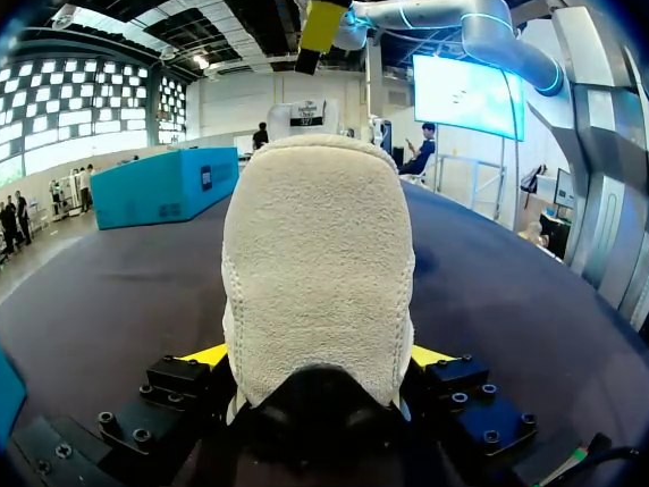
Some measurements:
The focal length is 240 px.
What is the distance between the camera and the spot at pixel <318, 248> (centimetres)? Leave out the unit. 6.4
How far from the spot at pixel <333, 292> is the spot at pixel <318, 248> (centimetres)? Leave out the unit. 1.3
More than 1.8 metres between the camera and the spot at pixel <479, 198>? Yes.
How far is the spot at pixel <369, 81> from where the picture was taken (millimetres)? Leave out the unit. 4211
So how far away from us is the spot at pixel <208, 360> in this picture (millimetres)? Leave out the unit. 80
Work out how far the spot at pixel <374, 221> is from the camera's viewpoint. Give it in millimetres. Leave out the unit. 65
